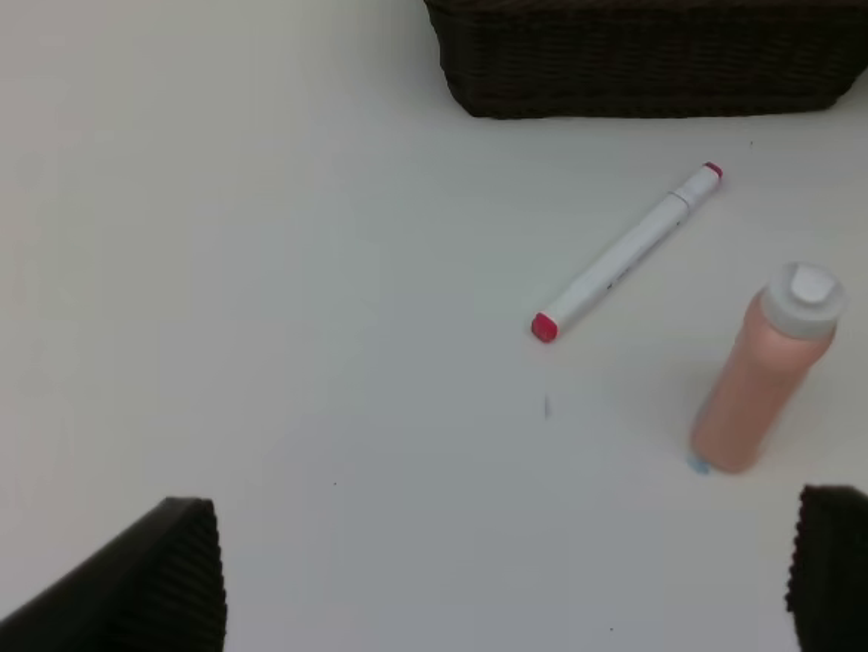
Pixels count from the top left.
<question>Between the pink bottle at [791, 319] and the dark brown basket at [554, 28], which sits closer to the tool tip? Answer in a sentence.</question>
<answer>It's the pink bottle.</answer>
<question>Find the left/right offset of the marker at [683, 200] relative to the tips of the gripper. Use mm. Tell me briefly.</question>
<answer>Roughly 106 millimetres to the right.</answer>
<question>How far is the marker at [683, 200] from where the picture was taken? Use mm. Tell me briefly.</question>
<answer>480 millimetres, roughly.</answer>
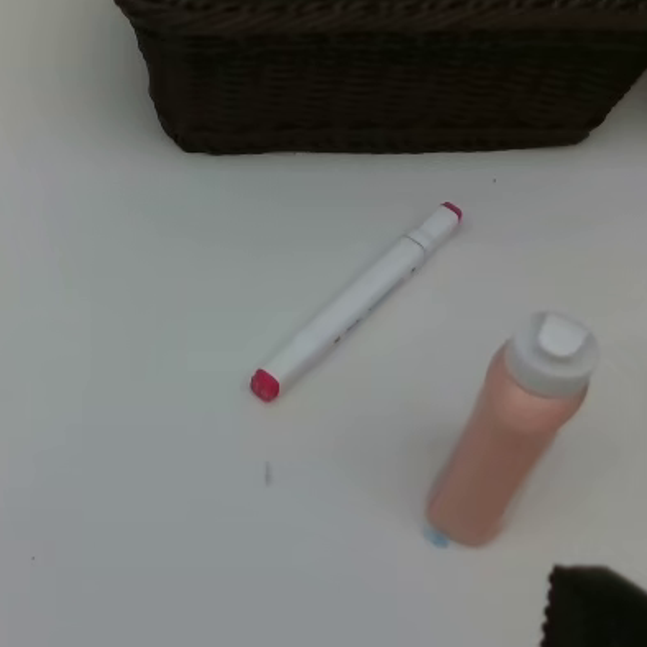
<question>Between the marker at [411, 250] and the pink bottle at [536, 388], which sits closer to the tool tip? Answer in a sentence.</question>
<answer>It's the pink bottle.</answer>
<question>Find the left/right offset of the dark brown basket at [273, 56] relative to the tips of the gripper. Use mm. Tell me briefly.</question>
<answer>Roughly 33 millimetres to the right.</answer>
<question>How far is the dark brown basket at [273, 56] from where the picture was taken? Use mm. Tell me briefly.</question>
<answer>442 millimetres, roughly.</answer>
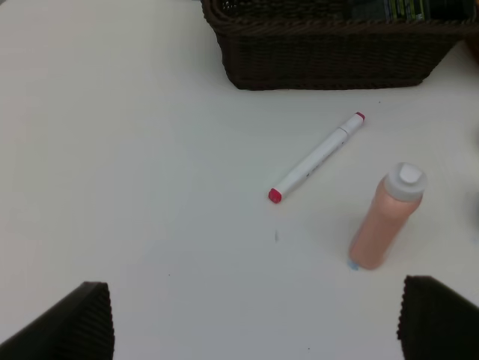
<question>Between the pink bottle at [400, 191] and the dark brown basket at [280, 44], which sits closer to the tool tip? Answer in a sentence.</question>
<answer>It's the pink bottle.</answer>
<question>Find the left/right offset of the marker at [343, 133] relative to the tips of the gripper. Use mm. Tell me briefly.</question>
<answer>Roughly 104 millimetres to the right.</answer>
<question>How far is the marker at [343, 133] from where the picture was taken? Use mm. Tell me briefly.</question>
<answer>481 millimetres, roughly.</answer>
